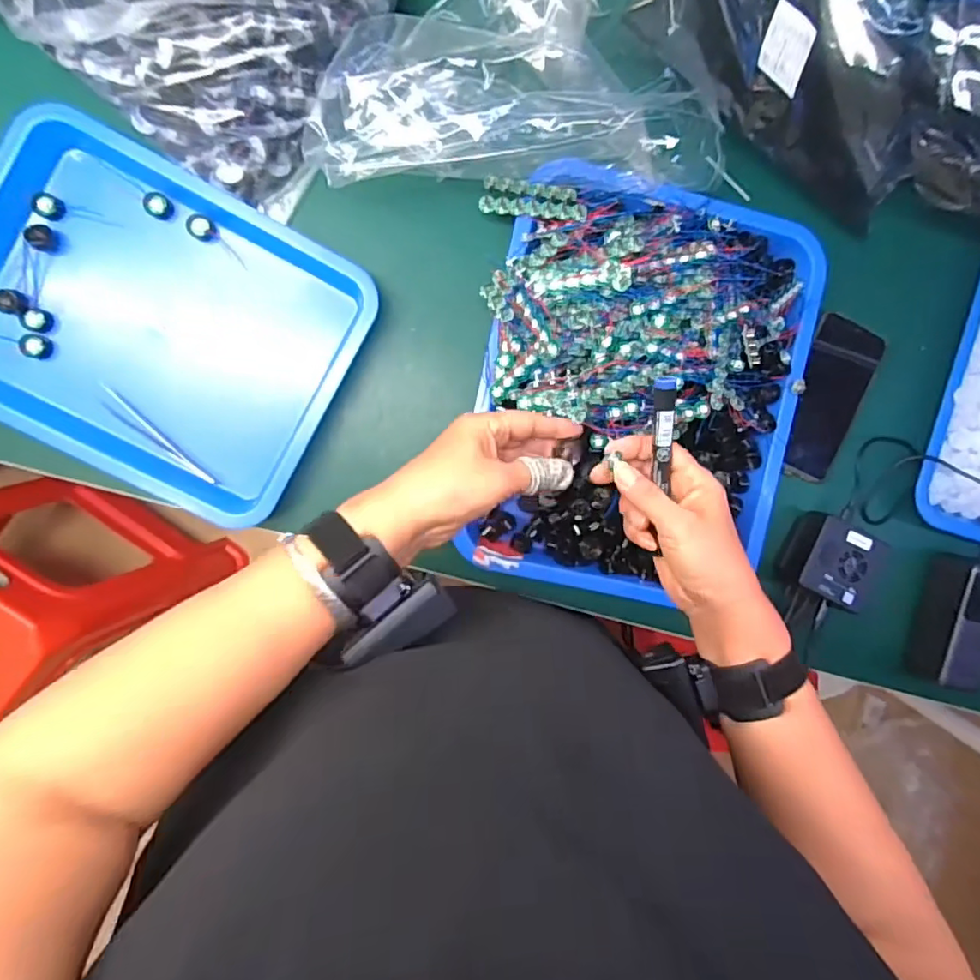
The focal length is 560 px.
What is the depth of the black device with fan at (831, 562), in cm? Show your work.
Opposite edges: (785, 540), (872, 581)
Real size across the line of sight ≈ 9.6 cm
Size in pixels = √((872 − 785)² + (581 − 540)²) = 96 px
Depth = focal length × real size ÷ size in pixels = 560 × 9.6 ÷ 96 = 56.0 cm
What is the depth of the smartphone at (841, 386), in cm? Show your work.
Opposite edges: (858, 324), (790, 473)
Real size across the line of sight ≈ 16.6 cm
Size in pixels = √((858 − 790)² + (473 − 324)²) = 164 px
Depth = focal length × real size ÷ size in pixels = 560 × 16.6 ÷ 164 = 56.7 cm
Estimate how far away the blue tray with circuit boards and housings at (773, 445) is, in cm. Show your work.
Opposite edges: (682, 188), (585, 591)
Real size across the line of sight ≈ 37.6 cm
Size in pixels = √((682 − 585)² + (591 − 188)²) = 415 px
Depth = focal length × real size ÷ size in pixels = 560 × 37.6 ÷ 415 = 50.7 cm
